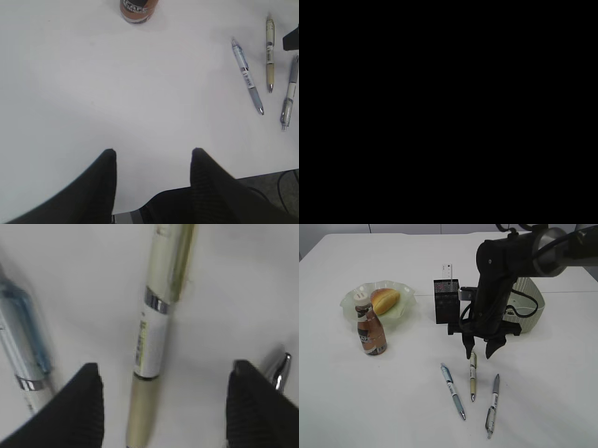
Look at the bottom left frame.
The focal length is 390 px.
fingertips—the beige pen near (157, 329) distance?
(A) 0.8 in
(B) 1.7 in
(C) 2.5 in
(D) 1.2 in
B
